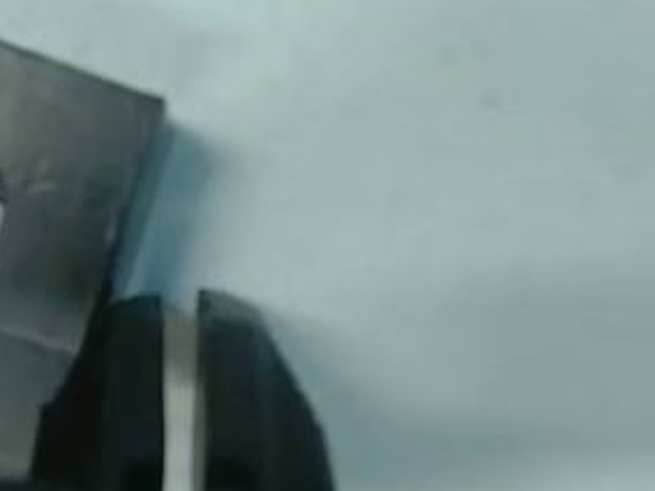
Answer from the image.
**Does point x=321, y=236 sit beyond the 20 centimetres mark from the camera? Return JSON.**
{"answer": false}

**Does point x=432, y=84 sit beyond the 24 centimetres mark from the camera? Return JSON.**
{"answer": false}

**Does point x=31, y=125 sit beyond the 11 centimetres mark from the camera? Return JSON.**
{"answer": false}

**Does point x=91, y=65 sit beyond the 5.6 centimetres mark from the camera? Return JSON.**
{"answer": true}

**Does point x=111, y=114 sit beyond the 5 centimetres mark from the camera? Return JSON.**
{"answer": true}

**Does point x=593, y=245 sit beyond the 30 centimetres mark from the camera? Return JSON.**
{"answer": false}

